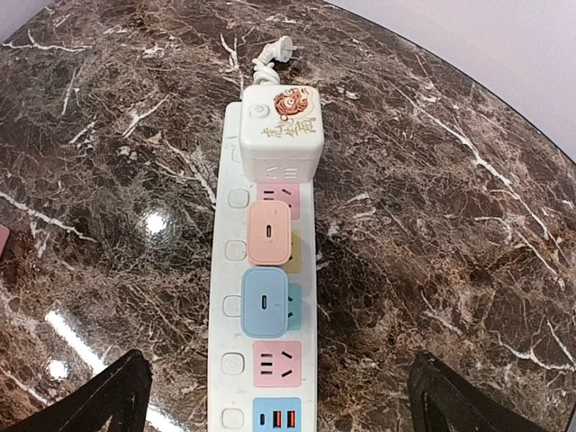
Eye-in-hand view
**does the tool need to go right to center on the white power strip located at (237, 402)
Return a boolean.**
false

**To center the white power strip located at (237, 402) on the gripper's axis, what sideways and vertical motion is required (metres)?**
Move the gripper 0.031m left and 0.112m down.

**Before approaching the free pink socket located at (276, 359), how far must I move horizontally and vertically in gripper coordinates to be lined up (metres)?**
Move the gripper 0.003m left and 0.090m down.

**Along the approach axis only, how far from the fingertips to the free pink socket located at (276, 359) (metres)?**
Around 0.077m to go.

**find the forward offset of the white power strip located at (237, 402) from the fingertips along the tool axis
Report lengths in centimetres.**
Roughly 5.2cm.

